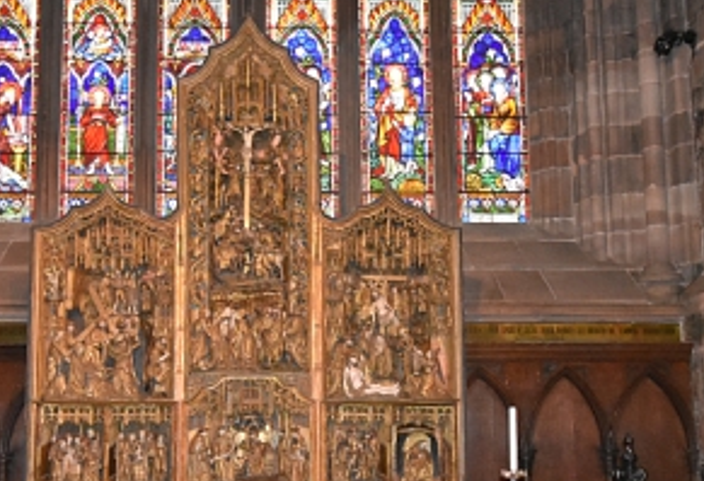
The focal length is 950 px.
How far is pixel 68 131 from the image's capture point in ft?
32.1

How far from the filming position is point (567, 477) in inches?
347

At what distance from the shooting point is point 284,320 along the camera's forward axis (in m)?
7.31

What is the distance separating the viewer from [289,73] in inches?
297

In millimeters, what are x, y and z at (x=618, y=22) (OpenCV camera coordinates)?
(2649, -2171, 9966)

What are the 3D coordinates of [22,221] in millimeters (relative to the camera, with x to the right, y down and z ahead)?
(-3385, -202, 9578)

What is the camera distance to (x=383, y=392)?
7343mm

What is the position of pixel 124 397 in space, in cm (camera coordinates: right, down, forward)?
(-173, 119, 705)

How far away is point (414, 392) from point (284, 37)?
459 cm

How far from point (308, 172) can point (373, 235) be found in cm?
71

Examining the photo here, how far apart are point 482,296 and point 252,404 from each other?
2.83 metres

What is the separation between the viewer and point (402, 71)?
10314mm

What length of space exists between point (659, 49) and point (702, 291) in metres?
2.39

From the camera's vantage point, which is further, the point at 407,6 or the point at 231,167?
the point at 407,6

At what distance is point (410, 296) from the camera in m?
7.54

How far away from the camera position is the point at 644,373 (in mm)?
8954

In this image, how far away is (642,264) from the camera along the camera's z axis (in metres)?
9.52

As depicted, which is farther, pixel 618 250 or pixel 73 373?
pixel 618 250

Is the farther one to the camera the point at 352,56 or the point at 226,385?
the point at 352,56

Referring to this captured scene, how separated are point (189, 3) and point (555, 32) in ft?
12.7

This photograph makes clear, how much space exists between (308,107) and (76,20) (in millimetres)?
3806
